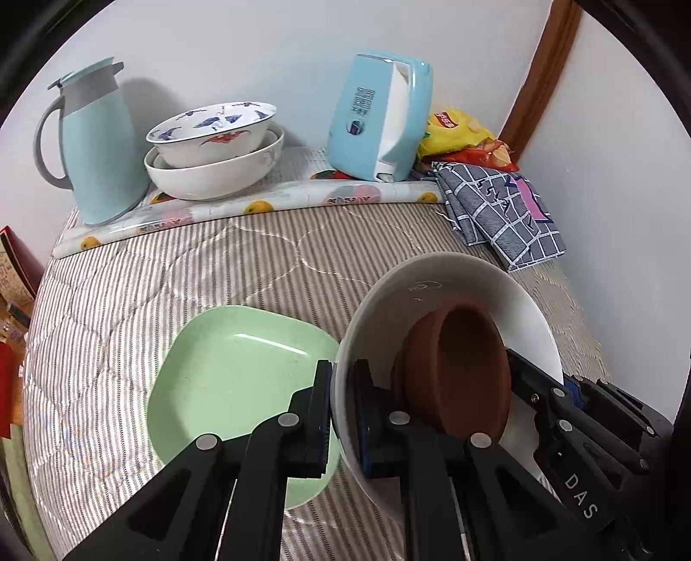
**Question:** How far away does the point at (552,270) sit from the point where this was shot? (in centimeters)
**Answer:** 38.2 cm.

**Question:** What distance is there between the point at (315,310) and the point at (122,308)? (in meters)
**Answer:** 0.214 m.

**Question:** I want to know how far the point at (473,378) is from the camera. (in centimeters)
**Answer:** 11.8 cm.

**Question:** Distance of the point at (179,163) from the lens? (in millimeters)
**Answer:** 236 mm.

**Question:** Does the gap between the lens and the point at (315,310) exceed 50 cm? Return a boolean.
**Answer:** False

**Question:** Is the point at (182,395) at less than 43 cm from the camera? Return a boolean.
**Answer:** True

